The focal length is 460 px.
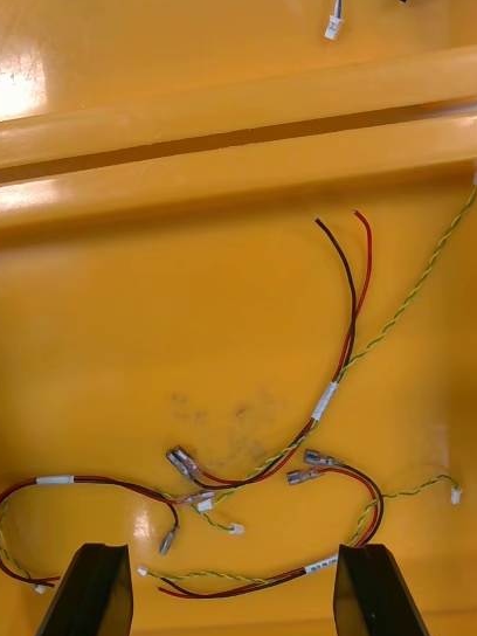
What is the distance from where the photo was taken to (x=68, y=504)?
0.894 ft

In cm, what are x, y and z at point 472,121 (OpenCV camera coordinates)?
(7.8, -6.5, 15.5)

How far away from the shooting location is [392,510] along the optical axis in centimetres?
26.8

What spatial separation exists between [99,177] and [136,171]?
13 millimetres

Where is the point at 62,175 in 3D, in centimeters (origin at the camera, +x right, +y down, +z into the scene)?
(-6.2, -5.0, 16.4)

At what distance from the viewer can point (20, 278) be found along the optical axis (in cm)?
24.0

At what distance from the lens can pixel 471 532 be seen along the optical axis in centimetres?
27.2

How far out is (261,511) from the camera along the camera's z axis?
0.885 feet

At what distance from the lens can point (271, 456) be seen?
10.26 inches

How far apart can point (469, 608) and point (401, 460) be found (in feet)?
0.399

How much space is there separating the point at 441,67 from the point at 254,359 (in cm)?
15.2

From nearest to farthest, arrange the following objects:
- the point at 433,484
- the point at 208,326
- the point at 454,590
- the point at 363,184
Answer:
the point at 363,184 < the point at 208,326 < the point at 433,484 < the point at 454,590

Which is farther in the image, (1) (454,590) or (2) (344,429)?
(1) (454,590)

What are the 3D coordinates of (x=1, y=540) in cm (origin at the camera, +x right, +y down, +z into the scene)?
(-14.7, 13.9, 27.9)

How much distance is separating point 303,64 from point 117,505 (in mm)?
256

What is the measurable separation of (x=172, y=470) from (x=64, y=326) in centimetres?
10.2

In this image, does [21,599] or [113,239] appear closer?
[113,239]

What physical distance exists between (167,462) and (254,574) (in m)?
0.095

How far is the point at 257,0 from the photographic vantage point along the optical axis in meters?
0.204

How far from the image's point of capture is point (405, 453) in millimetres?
258

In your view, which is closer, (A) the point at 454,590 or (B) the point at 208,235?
(B) the point at 208,235

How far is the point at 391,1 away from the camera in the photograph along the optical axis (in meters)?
0.203

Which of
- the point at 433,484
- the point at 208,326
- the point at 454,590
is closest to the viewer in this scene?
the point at 208,326
